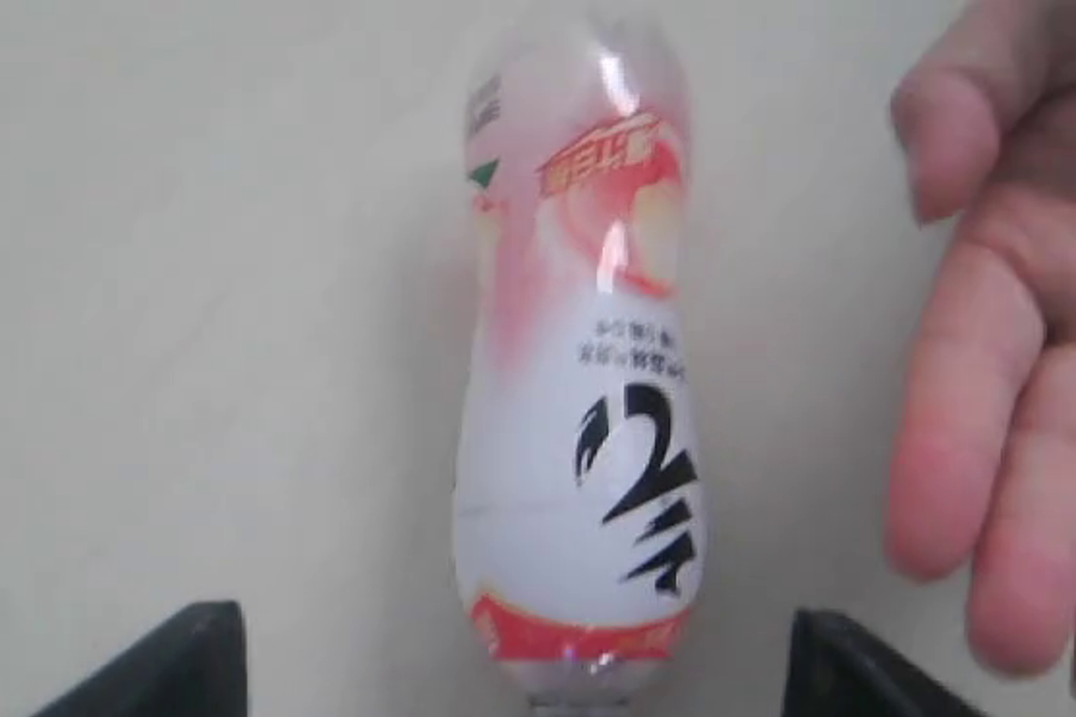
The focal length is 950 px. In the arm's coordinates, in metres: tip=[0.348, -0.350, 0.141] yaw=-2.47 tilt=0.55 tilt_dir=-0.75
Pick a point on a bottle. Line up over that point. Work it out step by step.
Bottle: pixel (578, 445)
Spot straight below the gripper: (562, 641)
Error right in the image ≈ 0.004 m
Error up in the image ≈ 0.045 m
Image right, in the arm's axes = (cos(yaw), sin(yaw)) = (cos(-2.47), sin(-2.47)) = (-0.783, -0.622)
Image up, in the arm's axes = (-sin(yaw), cos(yaw)) = (0.622, -0.783)
Move = error right × image right + error up × image up = 0.004 × (-0.783, -0.622) + 0.045 × (0.622, -0.783) = (0.025, -0.038) m
Target = tip + move = (0.348, -0.350) + (0.025, -0.038) = (0.373, -0.388) m
Length of the move = √(0.025² + (-0.038)²) = 0.045 m
Lined up already (within 0.02 m)? 0.045 ≥ 0.02, so no
